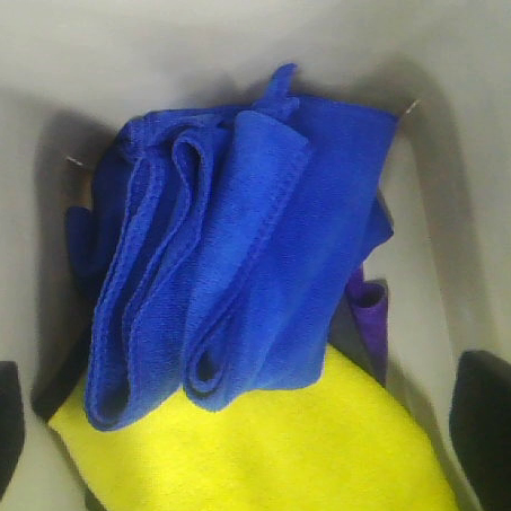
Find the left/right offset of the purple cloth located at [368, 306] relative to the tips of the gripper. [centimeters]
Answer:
8.8 centimetres right
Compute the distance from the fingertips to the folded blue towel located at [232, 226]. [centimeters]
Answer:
14.2 centimetres
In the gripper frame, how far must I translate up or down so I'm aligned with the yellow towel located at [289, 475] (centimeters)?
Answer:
14.7 centimetres down
